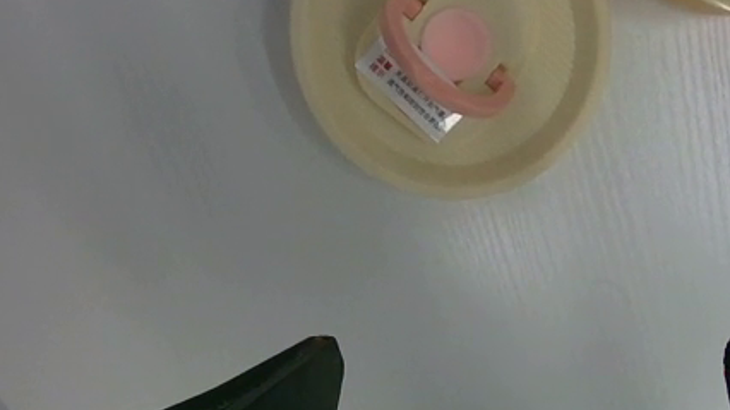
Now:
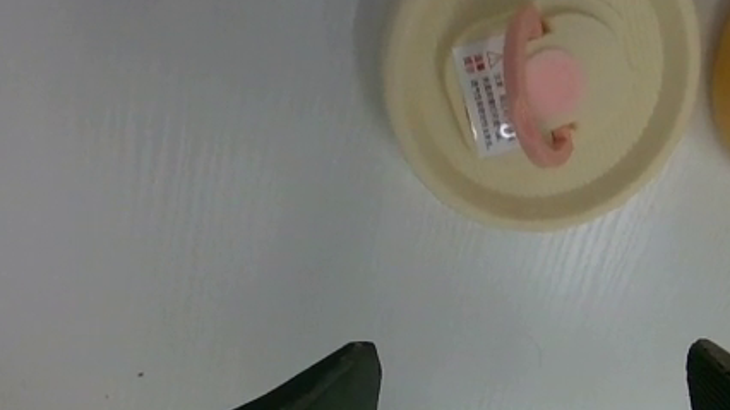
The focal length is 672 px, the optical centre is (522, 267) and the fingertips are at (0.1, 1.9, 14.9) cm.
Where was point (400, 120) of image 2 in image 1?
[350, 148]
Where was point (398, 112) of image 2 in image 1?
[345, 142]
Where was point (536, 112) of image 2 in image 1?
[457, 76]
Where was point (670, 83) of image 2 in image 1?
out of view
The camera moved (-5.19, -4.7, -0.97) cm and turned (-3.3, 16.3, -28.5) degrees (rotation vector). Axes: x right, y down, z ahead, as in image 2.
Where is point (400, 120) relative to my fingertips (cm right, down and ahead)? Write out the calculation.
Match in image 1: (350, 148)
Lens distortion: small
Corrected for the turn = (350, 148) rotated by (3.3, -16.3, 28.5) degrees = (231, -33)
Shift in x = 231 - 400 = -169 px
Pixels from centre = 231 - 522 = -291 px
Depth = (focal length * move right - pixels from centre * move ahead) / shift = (672 * (-5.19) - (-291) * (-0.97)) / (-169) = (-3487.68 - 282.27) / (-169) = -3769.95 / (-169) = 22.3 cm
Right of the camera = (x - centre x) * depth / focal length = (400 - 522) * 22.3 / 672 = -4.0 cm
Down from the camera = (y - centre y) * depth / focal length = (120 - 267) * 22.3 / 672 = -4.9 cm
From the fingertips = (right, down, depth) - fingertips = (-4.0, -4.9, 22.3) - (0.1, 1.9, 14.9) = (-4.1, -6.8, 7.4) cm
Between the fingers? no
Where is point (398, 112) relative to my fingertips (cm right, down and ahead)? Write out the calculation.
Match in image 1: (345, 142)
Lens distortion: small
Corrected for the turn = (345, 142) rotated by (3.3, -16.3, 28.5) degrees = (229, -42)
Shift in x = 229 - 398 = -169 px
Pixels from centre = 229 - 522 = -293 px
Depth = (focal length * move right - pixels from centre * move ahead) / shift = (672 * (-5.19) - (-293) * (-0.97)) / (-169) = (-3487.68 - 284.21) / (-169) = -3771.89 / (-169) = 22.3 cm
Right of the camera = (x - centre x) * depth / focal length = (398 - 522) * 22.3 / 672 = -4.1 cm
Down from the camera = (y - centre y) * depth / focal length = (112 - 267) * 22.3 / 672 = -5.1 cm
From the fingertips = (right, down, depth) - fingertips = (-4.1, -5.1, 22.3) - (0.1, 1.9, 14.9) = (-4.2, -7.0, 7.4) cm
Between the fingers? no
